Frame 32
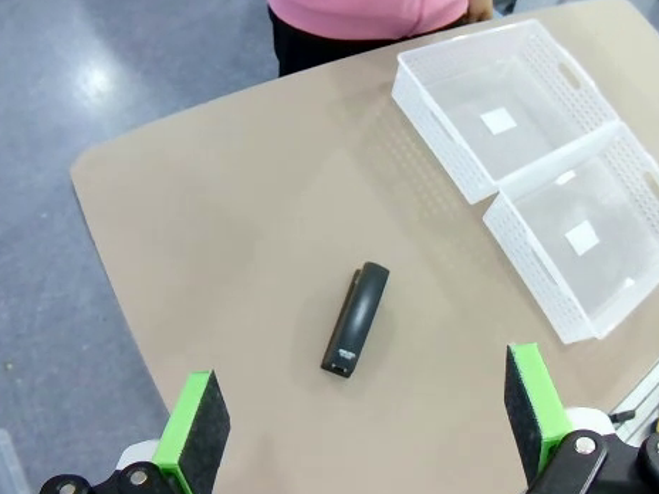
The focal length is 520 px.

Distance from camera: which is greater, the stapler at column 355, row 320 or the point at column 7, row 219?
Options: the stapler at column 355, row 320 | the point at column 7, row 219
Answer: the point at column 7, row 219
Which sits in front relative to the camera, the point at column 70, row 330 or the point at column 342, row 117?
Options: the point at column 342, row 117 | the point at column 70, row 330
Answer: the point at column 342, row 117
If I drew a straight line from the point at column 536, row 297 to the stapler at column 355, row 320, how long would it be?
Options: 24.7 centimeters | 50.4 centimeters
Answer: 24.7 centimeters
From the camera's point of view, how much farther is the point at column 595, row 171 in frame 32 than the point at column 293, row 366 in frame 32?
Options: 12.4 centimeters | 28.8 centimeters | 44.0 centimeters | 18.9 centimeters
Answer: 18.9 centimeters
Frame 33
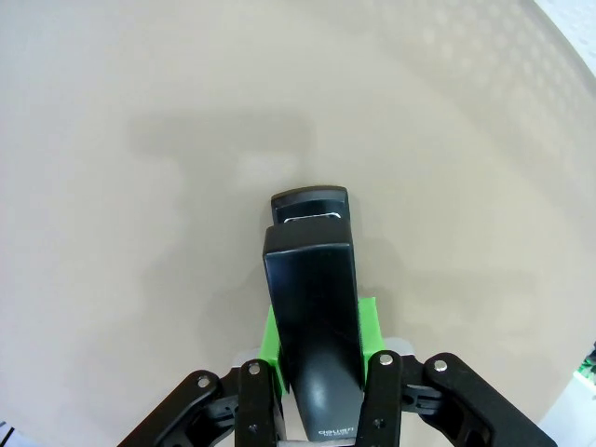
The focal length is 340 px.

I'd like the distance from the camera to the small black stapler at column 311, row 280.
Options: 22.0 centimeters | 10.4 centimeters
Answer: 10.4 centimeters
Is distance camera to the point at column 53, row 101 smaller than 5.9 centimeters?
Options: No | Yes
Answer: No
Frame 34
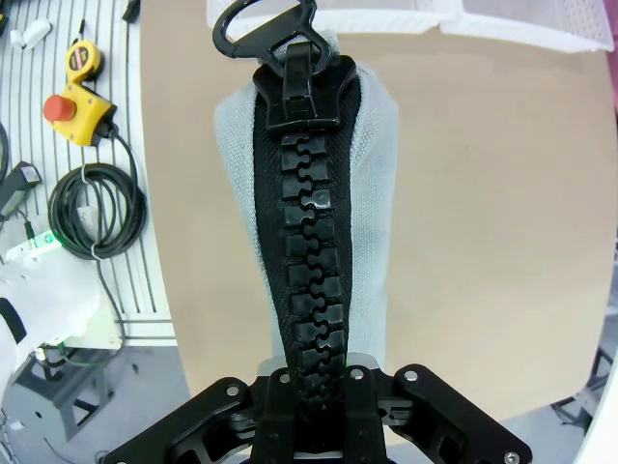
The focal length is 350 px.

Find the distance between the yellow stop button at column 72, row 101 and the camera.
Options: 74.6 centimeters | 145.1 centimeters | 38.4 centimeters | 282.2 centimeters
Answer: 38.4 centimeters
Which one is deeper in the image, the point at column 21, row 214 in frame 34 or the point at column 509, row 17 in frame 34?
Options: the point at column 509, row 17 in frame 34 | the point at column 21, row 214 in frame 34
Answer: the point at column 21, row 214 in frame 34
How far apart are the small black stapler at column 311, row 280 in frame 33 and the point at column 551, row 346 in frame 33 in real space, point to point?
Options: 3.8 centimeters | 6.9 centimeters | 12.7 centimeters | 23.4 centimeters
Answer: 23.4 centimeters
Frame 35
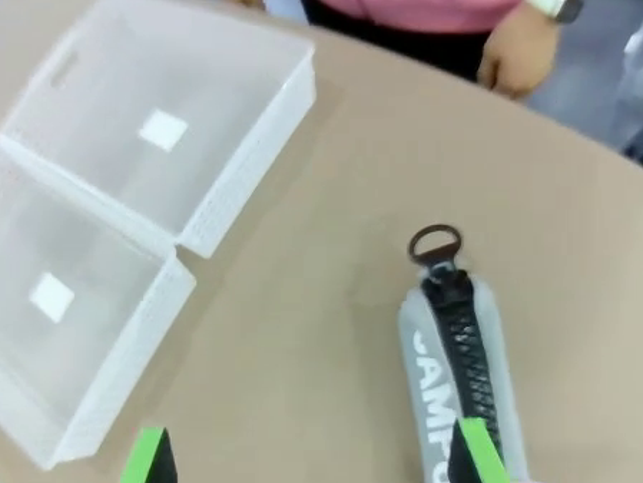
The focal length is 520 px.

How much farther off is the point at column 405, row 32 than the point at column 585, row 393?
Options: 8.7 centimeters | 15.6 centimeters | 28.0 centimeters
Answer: 28.0 centimeters
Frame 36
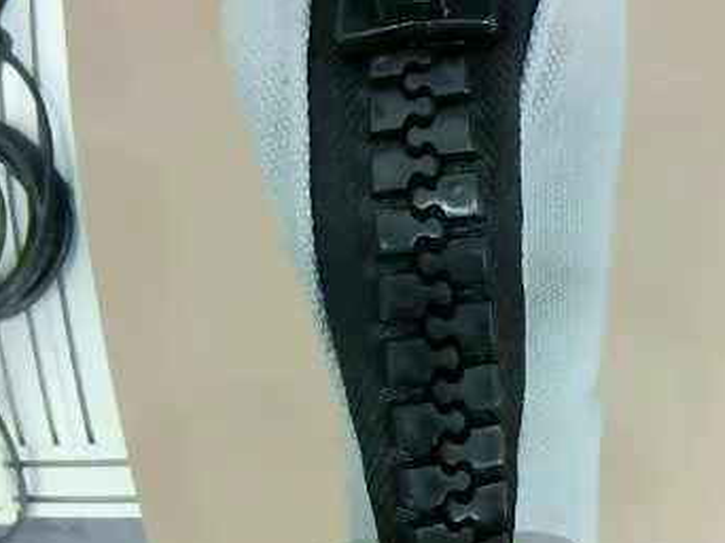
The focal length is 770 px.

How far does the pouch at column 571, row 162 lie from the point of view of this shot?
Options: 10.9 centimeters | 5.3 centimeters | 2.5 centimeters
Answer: 10.9 centimeters
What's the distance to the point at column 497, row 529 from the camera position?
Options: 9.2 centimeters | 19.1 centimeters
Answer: 9.2 centimeters
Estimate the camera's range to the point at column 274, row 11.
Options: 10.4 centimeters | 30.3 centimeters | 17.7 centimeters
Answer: 10.4 centimeters
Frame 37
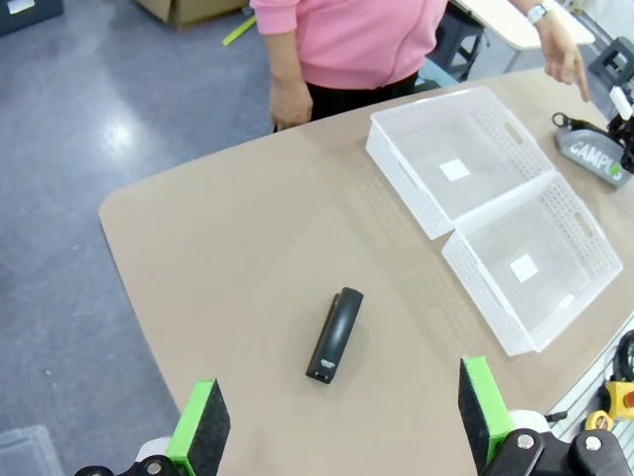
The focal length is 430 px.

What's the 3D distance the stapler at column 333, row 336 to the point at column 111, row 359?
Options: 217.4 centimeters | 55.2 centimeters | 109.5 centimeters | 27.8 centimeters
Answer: 109.5 centimeters
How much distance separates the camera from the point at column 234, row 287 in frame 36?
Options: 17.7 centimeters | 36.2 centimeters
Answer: 36.2 centimeters
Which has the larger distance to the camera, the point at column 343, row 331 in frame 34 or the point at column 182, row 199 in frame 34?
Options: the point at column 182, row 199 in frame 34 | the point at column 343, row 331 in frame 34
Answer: the point at column 182, row 199 in frame 34
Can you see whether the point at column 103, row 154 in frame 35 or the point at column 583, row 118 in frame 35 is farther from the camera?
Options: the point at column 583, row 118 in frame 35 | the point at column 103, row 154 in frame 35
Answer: the point at column 583, row 118 in frame 35
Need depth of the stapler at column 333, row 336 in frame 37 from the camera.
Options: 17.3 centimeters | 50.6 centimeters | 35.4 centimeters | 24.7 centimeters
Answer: 50.6 centimeters
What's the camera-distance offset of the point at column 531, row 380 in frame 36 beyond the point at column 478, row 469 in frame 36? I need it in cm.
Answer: 2.3 centimeters
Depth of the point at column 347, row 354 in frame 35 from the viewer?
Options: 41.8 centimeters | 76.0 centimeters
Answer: 41.8 centimeters
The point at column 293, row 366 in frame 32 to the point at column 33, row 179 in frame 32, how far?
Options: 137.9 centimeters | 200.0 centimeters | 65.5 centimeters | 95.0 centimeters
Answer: 137.9 centimeters
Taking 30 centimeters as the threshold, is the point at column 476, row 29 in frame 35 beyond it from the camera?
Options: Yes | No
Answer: Yes
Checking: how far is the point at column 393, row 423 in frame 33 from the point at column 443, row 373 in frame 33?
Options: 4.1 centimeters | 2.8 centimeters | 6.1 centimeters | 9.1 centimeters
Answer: 2.8 centimeters
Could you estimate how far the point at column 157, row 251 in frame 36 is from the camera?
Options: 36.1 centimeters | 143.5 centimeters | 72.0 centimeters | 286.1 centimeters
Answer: 36.1 centimeters
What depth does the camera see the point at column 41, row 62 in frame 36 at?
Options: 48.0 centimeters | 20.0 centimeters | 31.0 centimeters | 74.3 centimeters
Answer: 48.0 centimeters
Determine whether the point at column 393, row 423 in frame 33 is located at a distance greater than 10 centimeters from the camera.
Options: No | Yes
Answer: No
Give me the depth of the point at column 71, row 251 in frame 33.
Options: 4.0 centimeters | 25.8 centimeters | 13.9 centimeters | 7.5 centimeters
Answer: 13.9 centimeters
